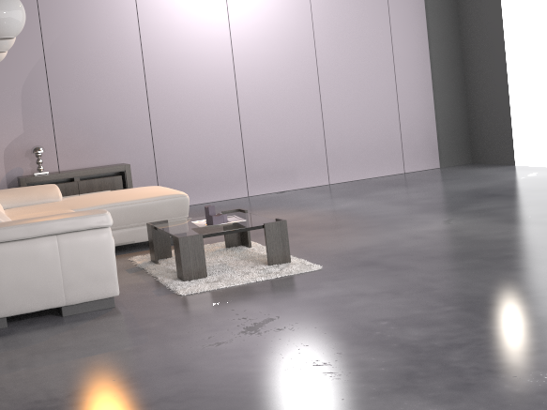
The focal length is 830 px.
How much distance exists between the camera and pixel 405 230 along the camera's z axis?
6.03 meters

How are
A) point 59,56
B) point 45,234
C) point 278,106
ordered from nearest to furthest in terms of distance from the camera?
point 45,234, point 59,56, point 278,106

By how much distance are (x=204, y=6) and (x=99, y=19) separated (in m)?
1.14

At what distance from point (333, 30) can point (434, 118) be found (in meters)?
1.69

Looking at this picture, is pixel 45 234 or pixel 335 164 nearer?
pixel 45 234

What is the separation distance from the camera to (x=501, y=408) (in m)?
2.63

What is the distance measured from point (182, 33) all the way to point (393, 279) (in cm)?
515

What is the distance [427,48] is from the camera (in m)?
9.95

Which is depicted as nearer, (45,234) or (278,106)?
(45,234)

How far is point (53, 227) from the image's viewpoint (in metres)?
4.43

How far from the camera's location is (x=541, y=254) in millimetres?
4731

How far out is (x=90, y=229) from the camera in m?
4.54

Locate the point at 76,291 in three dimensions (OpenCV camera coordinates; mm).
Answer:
(-1056, 461, 4500)

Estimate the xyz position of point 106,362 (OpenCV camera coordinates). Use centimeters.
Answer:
(-71, 67, 359)

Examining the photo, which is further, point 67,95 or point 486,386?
point 67,95

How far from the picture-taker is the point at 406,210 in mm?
6973

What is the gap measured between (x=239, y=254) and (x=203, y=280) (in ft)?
2.39

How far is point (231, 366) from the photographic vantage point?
3.35 meters

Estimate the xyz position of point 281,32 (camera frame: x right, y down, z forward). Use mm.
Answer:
(85, -1945, 9275)

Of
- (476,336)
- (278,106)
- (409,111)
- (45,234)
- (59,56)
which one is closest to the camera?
(476,336)

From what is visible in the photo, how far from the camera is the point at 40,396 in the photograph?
3.25 metres

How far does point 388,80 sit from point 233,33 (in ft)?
6.56

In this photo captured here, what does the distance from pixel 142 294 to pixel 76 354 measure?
1.11 meters
